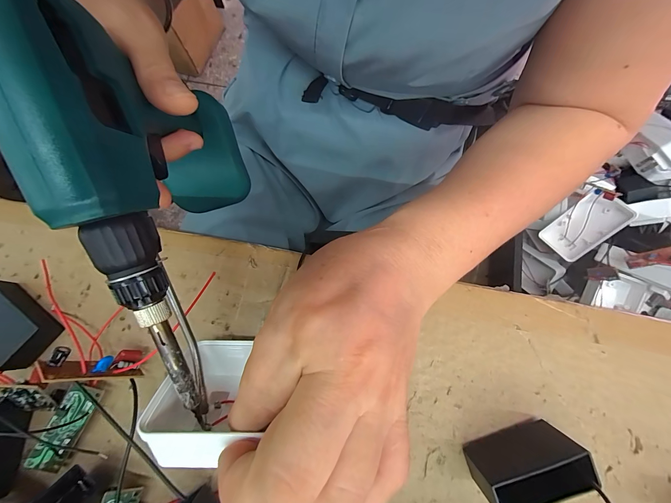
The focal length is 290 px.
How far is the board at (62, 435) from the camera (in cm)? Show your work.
Edges: (77, 387), (36, 470)
Physical span ≈ 5.0 cm
Apparent span = √((77 - 36)² + (470 - 387)²) = 93 px
Depth = focal length · physical span / apparent span = 290 · 5.0 / 93 = 15.6 cm
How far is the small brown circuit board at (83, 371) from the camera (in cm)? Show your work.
Edges: (38, 376), (141, 369)
Physical span ≈ 5.3 cm
Apparent span = √((141 - 38)² + (376 - 369)²) = 103 px
Depth = focal length · physical span / apparent span = 290 · 5.3 / 103 = 14.9 cm
